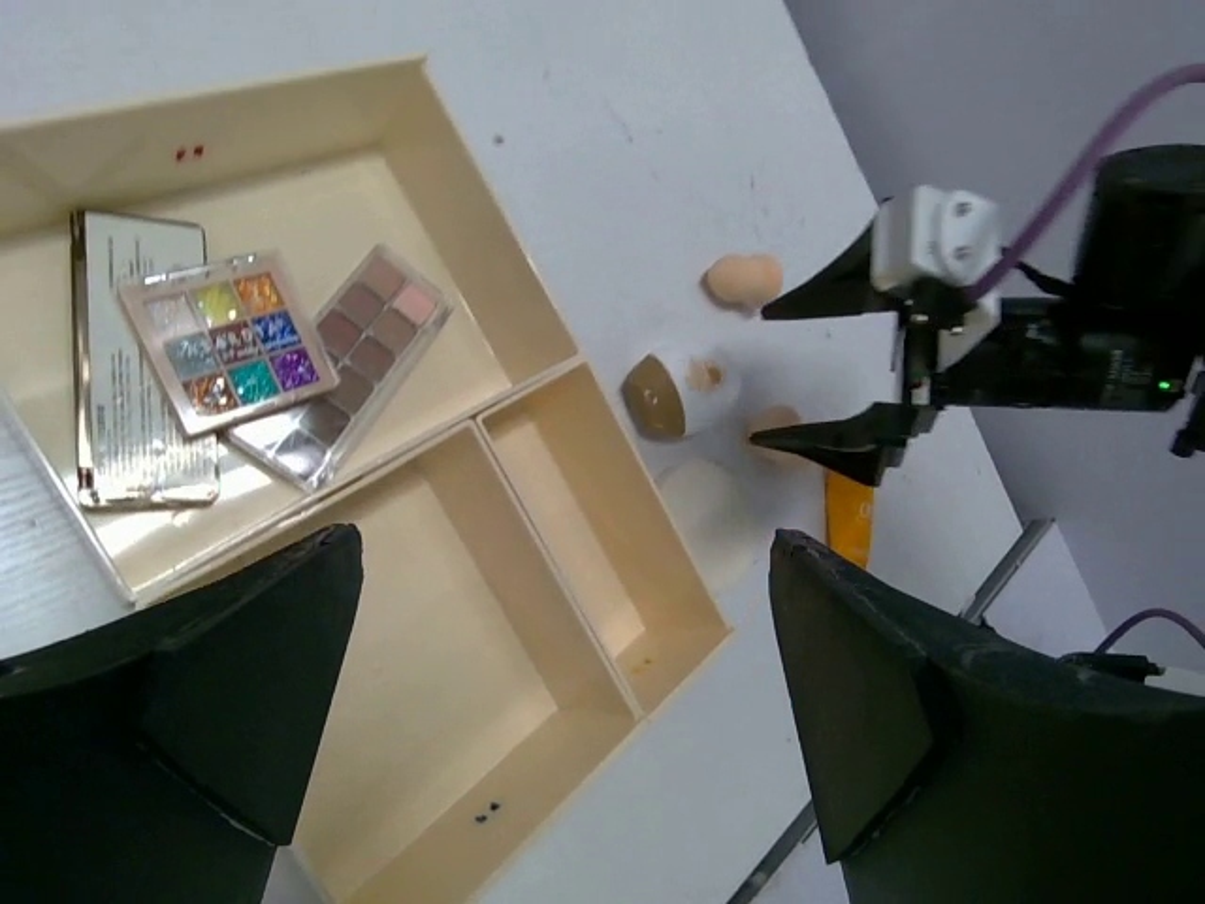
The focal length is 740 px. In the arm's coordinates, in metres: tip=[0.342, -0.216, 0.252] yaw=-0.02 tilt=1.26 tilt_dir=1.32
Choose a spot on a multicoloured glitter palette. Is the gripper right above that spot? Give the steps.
Multicoloured glitter palette: pixel (236, 356)
Spot straight below the gripper: (286, 620)
Error right in the picture ~ -0.040 m
Error up in the picture ~ 0.110 m
Picture right, in the arm's axes = (cos(yaw), sin(yaw)) = (cos(-0.02), sin(-0.02)) = (1.000, -0.020)
Picture up, in the arm's axes = (-sin(yaw), cos(yaw)) = (0.020, 1.000)
Move = error right * picture right + error up * picture up = -0.040 * (1.000, -0.020) + 0.110 * (0.020, 1.000) = (-0.038, 0.111) m
Goal = tip + move = (0.342, -0.216) + (-0.038, 0.111) = (0.304, -0.105) m
Distance to move = sqrt((-0.038)**2 + 0.111**2) = 0.117 m
Lined up (within 0.02 m)? 0.117 >= 0.02, so no
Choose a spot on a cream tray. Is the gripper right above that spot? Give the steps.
Cream tray: pixel (537, 611)
Spot straight below the gripper: (286, 620)
Error right in the picture ~ 0.111 m
Error up in the picture ~ 0.007 m
Picture right, in the arm's axes = (cos(yaw), sin(yaw)) = (cos(-0.02), sin(-0.02)) = (1.000, -0.020)
Picture up, in the arm's axes = (-sin(yaw), cos(yaw)) = (0.020, 1.000)
Move = error right * picture right + error up * picture up = 0.111 * (1.000, -0.020) + 0.007 * (0.020, 1.000) = (0.111, 0.005) m
Goal = tip + move = (0.342, -0.216) + (0.111, 0.005) = (0.453, -0.211) m
Distance to move = sqrt(0.111**2 + 0.005**2) = 0.111 m
Lined up (within 0.02 m)? 0.111 >= 0.02, so no
